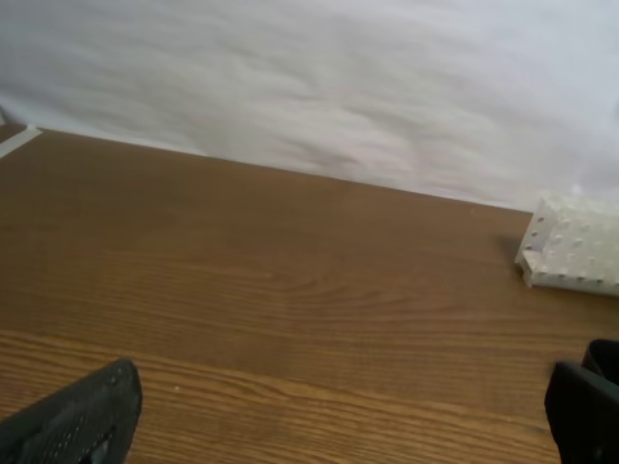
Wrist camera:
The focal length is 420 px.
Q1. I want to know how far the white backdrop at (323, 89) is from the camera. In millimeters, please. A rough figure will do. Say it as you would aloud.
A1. Five hundred eighty millimetres.

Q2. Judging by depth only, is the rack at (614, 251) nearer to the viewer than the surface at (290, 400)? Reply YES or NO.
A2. NO.

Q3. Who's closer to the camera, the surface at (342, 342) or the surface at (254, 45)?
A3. The surface at (342, 342).

